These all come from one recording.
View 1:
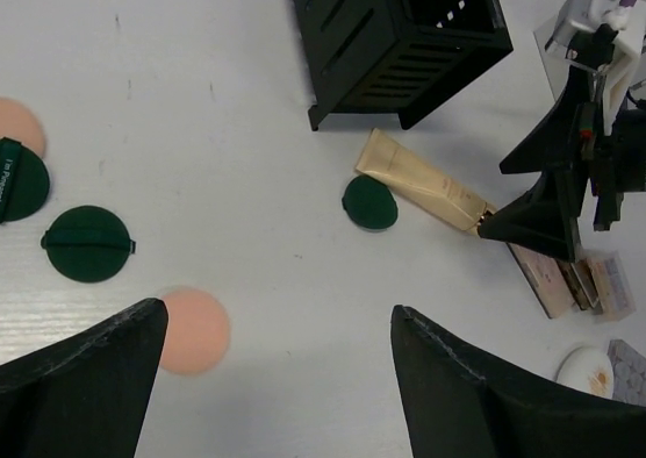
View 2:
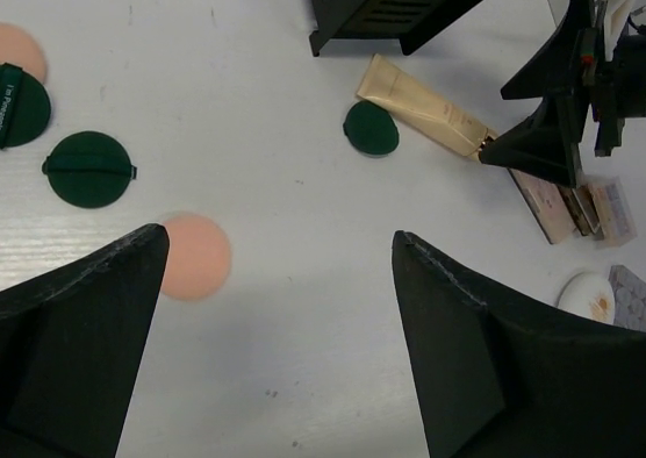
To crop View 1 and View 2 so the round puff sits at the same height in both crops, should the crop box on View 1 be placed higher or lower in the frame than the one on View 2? Lower
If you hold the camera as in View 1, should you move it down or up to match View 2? Down
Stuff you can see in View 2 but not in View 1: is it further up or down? Down
